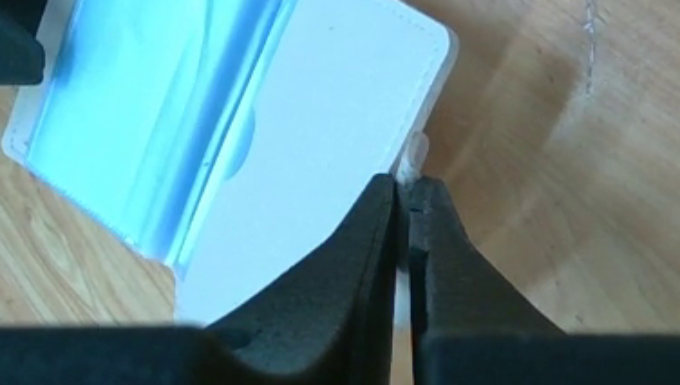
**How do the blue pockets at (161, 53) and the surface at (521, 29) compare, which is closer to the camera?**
surface at (521, 29)

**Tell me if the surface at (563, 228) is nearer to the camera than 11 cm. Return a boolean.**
False

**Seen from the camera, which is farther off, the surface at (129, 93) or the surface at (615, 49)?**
surface at (129, 93)

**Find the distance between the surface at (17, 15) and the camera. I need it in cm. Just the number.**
25.8

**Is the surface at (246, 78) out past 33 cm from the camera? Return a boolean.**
False

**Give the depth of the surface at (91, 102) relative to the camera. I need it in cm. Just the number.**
23.9

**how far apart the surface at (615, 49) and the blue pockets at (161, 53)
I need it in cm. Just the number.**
12.5

